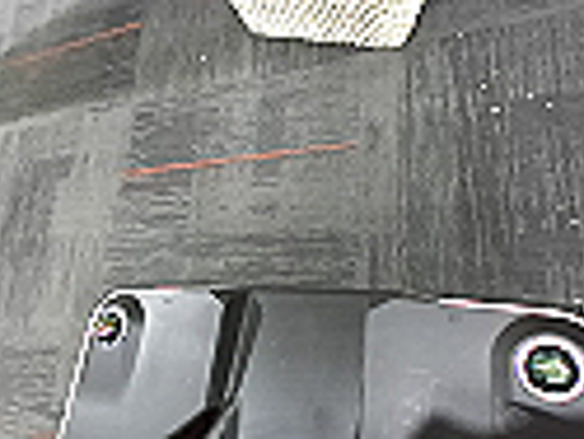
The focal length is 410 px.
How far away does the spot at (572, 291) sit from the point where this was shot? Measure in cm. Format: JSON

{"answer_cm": 59.1}

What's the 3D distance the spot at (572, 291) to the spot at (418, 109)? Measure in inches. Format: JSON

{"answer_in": 15.7}

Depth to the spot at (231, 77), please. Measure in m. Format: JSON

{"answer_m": 0.968}

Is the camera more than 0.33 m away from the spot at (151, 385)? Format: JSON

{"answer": true}

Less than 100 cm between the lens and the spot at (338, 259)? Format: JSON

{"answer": true}

